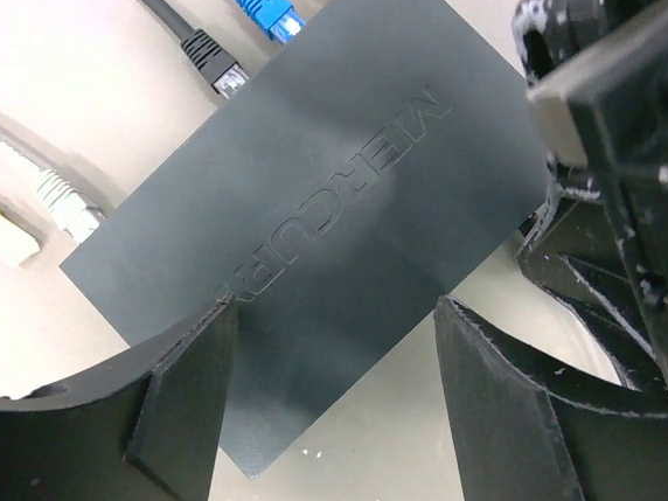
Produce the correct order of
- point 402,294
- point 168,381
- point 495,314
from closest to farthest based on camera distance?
point 168,381
point 402,294
point 495,314

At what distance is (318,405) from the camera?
14.5 centimetres

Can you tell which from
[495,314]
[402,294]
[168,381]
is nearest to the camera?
[168,381]

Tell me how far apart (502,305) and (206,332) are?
0.350 ft

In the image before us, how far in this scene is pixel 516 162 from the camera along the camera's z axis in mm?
144

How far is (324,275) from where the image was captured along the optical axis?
0.144 meters

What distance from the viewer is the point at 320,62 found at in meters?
0.145

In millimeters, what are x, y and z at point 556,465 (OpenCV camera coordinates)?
(32, 31, 65)

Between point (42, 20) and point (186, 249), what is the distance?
0.115 meters

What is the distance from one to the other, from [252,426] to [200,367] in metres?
0.048

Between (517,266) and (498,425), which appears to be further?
(517,266)

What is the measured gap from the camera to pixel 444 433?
0.167 m

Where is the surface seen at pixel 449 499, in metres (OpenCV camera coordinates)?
(0.042, 0.091, 0.167)

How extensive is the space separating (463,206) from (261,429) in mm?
95

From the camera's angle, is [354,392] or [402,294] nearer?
[402,294]

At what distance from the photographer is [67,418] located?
0.183 ft

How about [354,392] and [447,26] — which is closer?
[447,26]

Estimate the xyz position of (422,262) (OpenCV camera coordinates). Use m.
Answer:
(0.028, 0.004, 0.144)

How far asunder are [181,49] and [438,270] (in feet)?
0.413

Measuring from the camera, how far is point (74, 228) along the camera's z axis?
166 mm

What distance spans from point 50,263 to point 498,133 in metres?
0.170

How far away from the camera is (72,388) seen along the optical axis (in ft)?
0.233

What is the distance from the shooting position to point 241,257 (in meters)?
0.146
